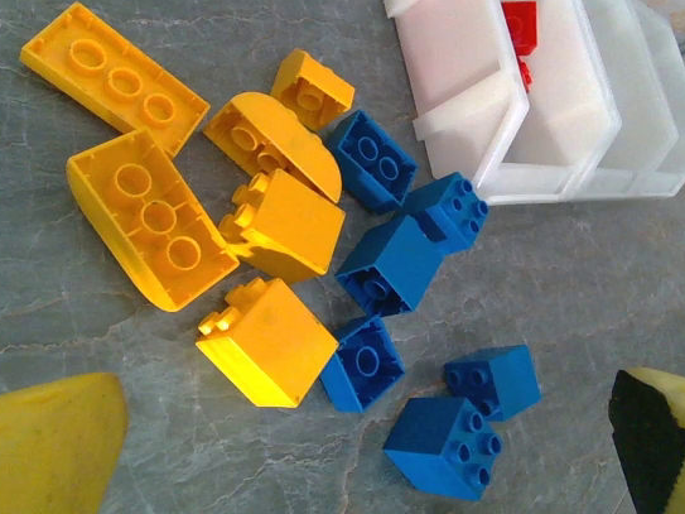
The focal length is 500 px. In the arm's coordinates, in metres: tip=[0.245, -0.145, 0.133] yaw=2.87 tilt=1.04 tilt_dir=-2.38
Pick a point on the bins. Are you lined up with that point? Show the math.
Bins: at (461, 58)
Spot straight below the gripper: (147, 403)
Gap right in the image ≈ 0.138 m
Gap up in the image ≈ 0.195 m
Image right, in the arm's axes = (cos(yaw), sin(yaw)) = (cos(2.87), sin(2.87)) = (-0.963, 0.268)
Image up, in the arm's axes = (-sin(yaw), cos(yaw)) = (-0.268, -0.963)
Move = gap right × image right + gap up × image up = 0.138 × (-0.963, 0.268) + 0.195 × (-0.268, -0.963) = (-0.185, -0.151) m
Goal = tip + move = (0.245, -0.145) + (-0.185, -0.151) = (0.060, -0.296) m
Length of the move = √((-0.185)² + (-0.151)²) = 0.239 m
Lined up (within 0.02 m)? 0.239 ≥ 0.02, so no
